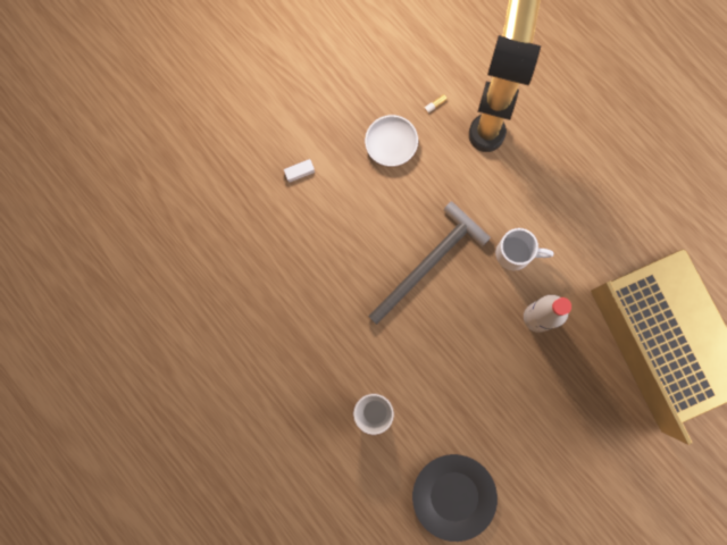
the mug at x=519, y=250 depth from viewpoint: 152 cm
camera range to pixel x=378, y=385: 150 cm
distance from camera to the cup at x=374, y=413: 149 cm
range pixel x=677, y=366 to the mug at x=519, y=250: 38 cm
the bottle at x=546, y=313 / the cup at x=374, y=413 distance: 40 cm
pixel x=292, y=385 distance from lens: 151 cm
